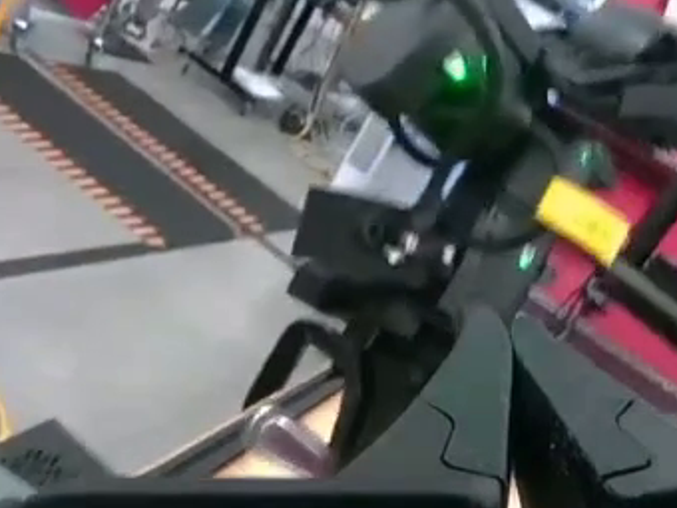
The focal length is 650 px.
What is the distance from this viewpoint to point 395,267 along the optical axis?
266 mm

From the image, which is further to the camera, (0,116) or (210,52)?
(210,52)

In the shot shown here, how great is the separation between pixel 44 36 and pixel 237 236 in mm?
1580

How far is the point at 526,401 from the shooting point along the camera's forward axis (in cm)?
8.3

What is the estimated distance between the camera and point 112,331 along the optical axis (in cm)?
186.8

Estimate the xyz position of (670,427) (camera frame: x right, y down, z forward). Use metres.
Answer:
(0.034, 0.018, 0.063)

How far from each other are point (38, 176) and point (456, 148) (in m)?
2.335

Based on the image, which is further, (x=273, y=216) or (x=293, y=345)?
(x=273, y=216)

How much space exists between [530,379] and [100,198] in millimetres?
2505

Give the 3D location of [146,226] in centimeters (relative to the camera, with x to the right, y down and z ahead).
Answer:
(-66.6, -10.1, 242.3)

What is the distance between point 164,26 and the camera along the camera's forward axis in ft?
13.812

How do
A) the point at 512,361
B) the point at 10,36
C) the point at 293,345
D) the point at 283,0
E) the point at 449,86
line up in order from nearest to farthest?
the point at 512,361 → the point at 449,86 → the point at 293,345 → the point at 10,36 → the point at 283,0

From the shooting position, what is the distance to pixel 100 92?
3.224 m

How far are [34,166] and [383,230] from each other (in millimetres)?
2406

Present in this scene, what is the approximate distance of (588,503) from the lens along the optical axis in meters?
0.061

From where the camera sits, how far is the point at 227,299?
2.274m

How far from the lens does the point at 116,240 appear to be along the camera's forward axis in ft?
7.390

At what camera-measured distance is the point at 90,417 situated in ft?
5.175

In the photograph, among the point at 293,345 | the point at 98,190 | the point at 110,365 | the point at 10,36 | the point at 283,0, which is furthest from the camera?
the point at 283,0

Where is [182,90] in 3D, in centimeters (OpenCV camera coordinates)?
(-86.6, -93.0, 382.0)

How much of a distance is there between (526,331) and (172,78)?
13.467 feet

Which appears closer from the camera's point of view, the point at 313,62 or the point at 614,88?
the point at 614,88

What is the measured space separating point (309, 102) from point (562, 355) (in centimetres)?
466.9
